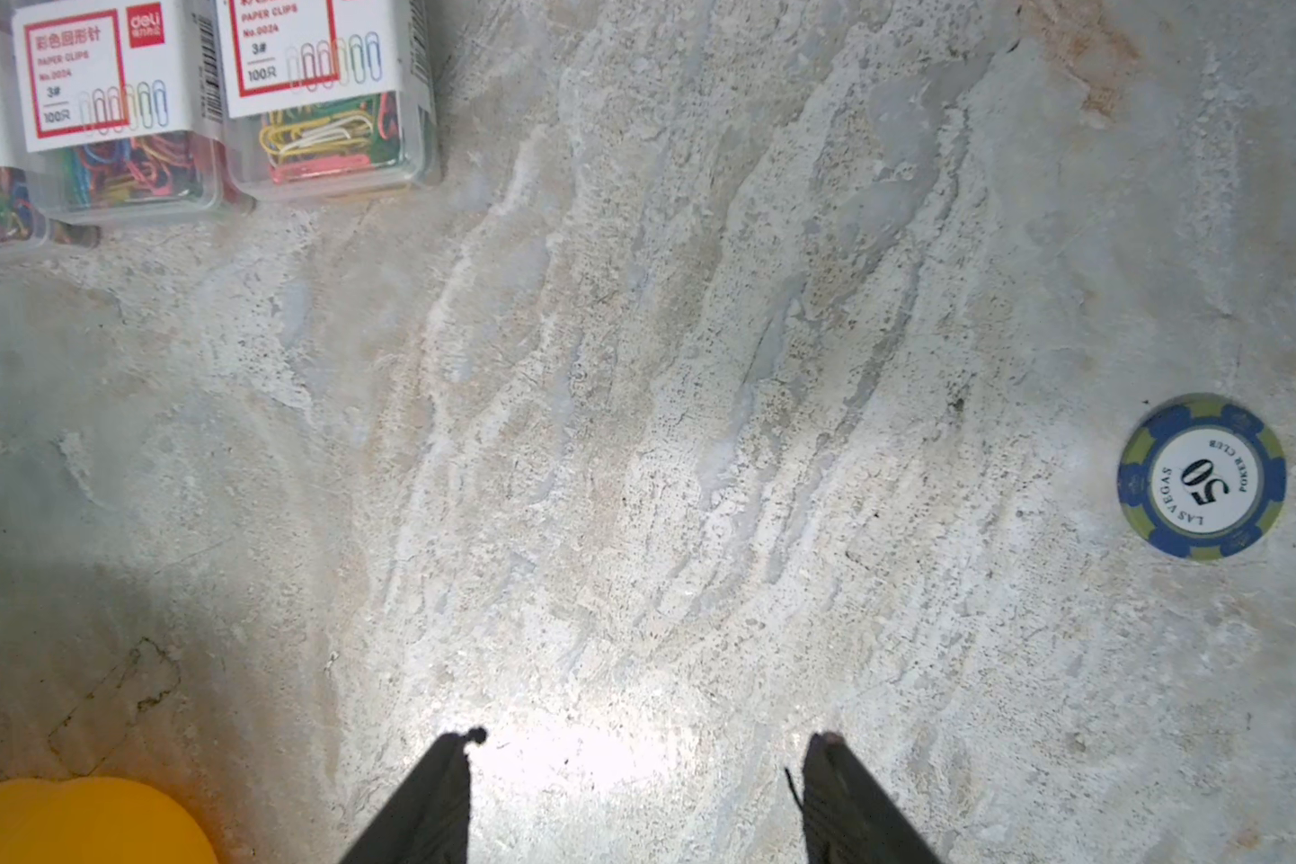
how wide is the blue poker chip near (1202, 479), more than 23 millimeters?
yep
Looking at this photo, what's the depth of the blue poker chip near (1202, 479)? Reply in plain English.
Somewhere near 163 millimeters.
